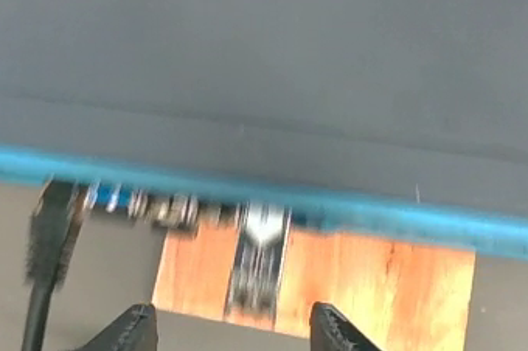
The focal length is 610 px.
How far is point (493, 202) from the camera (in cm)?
14.5
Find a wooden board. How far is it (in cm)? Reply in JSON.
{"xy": [402, 292], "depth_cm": 43.1}
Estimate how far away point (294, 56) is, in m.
0.155
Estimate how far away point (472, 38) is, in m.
0.151
